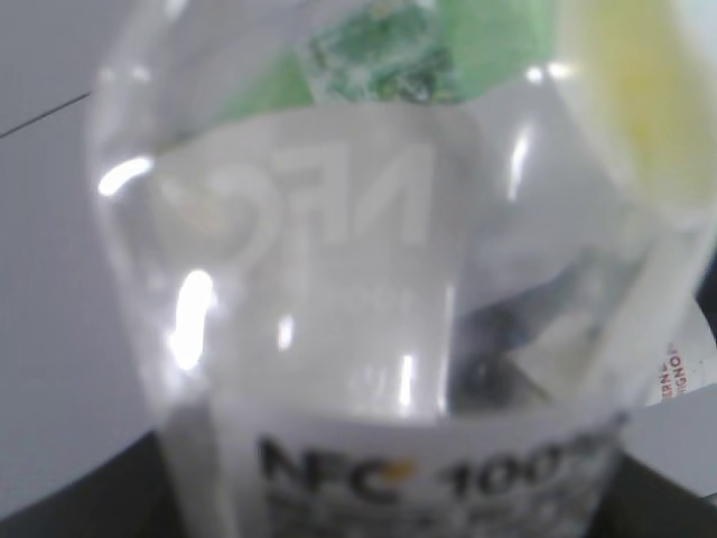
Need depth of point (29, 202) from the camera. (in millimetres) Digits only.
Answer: 285
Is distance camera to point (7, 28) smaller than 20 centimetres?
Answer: no
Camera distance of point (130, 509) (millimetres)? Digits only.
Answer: 66
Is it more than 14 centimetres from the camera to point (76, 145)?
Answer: yes
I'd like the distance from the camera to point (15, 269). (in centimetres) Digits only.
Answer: 28.5
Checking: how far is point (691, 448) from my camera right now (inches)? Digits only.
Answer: 12.2
